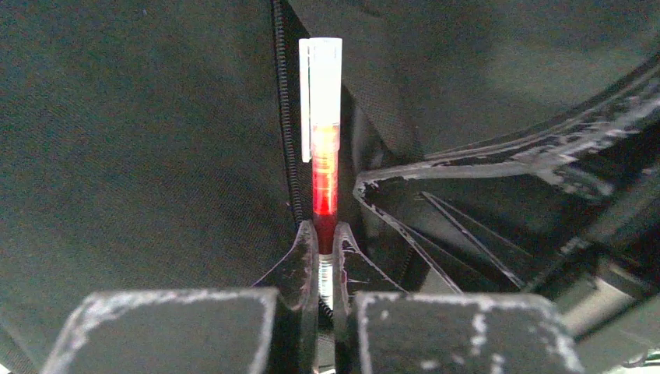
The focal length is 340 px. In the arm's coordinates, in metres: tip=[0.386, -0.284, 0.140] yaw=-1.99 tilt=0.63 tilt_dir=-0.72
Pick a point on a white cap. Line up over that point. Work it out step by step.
White cap: pixel (324, 121)
Where the gripper would land: (314, 202)
Error right in the picture ≈ -0.003 m
Error up in the picture ≈ 0.048 m
Picture right, in the arm's axes = (cos(yaw), sin(yaw)) = (cos(-1.99), sin(-1.99)) = (-0.407, -0.913)
Picture up, in the arm's axes = (-sin(yaw), cos(yaw)) = (0.913, -0.407)
Move = error right × picture right + error up × picture up = -0.003 × (-0.407, -0.913) + 0.048 × (0.913, -0.407) = (0.045, -0.017) m
New position = tip + move = (0.386, -0.284) + (0.045, -0.017) = (0.431, -0.301) m
Distance to move = √(0.045² + (-0.017)²) = 0.048 m
Lined up already (within 0.02 m)? 0.048 ≥ 0.02, so no
